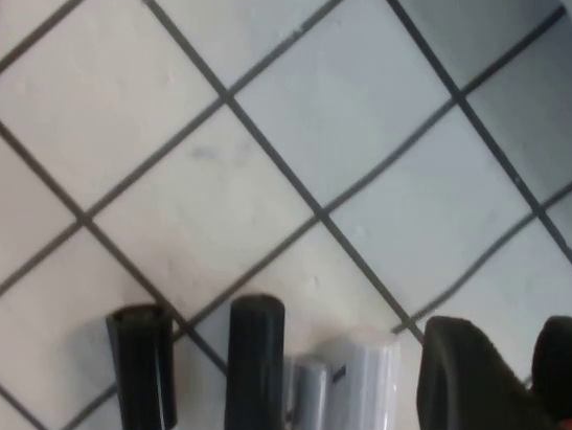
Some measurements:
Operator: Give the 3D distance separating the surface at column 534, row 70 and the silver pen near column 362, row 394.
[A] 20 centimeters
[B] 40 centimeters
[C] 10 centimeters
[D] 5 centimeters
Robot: C
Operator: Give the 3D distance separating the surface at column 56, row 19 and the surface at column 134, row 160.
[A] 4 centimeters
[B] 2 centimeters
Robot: A
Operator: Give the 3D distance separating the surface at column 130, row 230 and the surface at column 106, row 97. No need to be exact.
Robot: 3 centimeters
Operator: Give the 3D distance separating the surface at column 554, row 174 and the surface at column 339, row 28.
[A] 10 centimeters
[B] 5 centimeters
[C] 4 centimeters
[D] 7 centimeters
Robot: D
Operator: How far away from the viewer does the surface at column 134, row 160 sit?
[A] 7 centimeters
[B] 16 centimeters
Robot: B
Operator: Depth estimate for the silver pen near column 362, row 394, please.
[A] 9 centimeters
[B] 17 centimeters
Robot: B
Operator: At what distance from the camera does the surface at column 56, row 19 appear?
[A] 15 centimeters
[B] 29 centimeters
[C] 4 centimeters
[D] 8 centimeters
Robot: A
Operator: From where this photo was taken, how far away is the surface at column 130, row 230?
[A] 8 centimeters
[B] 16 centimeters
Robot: B
